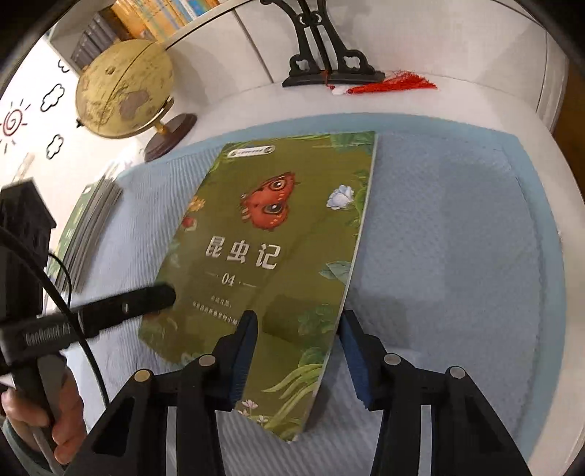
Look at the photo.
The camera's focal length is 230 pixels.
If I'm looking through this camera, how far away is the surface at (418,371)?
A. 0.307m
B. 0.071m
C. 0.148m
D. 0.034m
B.
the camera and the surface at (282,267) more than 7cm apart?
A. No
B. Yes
B.
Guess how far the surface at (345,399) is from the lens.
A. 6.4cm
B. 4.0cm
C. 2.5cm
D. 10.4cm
D.
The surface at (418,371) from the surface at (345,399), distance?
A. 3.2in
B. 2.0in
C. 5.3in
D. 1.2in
B.
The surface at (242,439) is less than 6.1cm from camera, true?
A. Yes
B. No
B.
